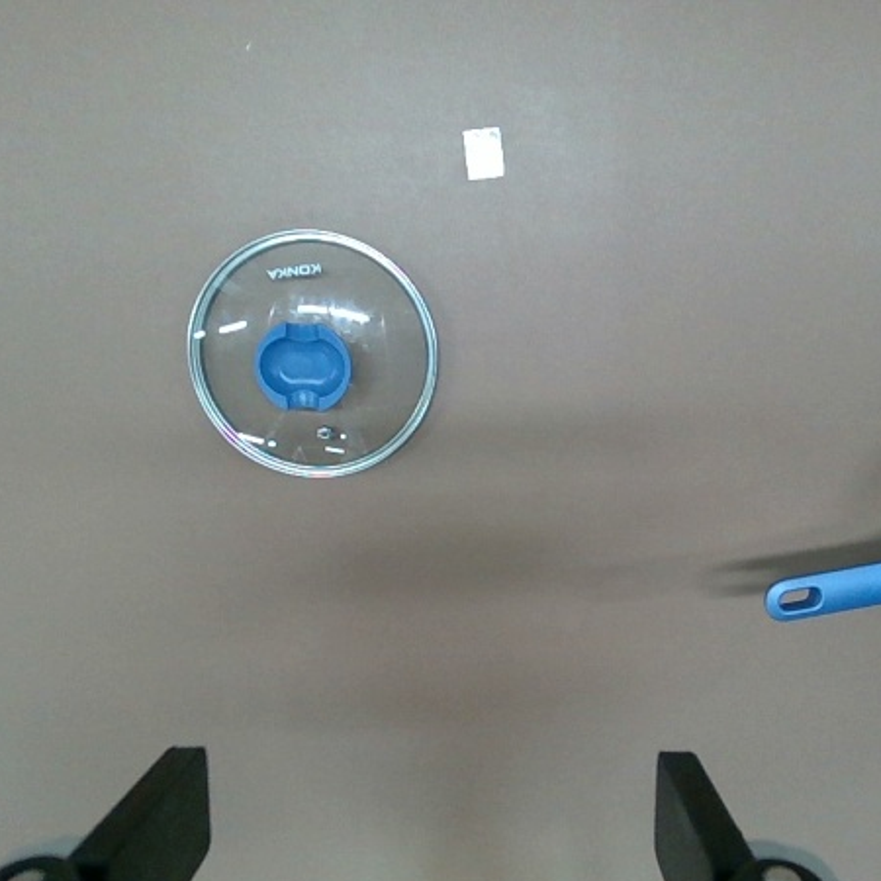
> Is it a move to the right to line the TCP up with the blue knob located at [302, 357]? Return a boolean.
false
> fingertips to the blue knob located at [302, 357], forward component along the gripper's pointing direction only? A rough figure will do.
about 13 in
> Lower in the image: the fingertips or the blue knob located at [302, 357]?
the fingertips
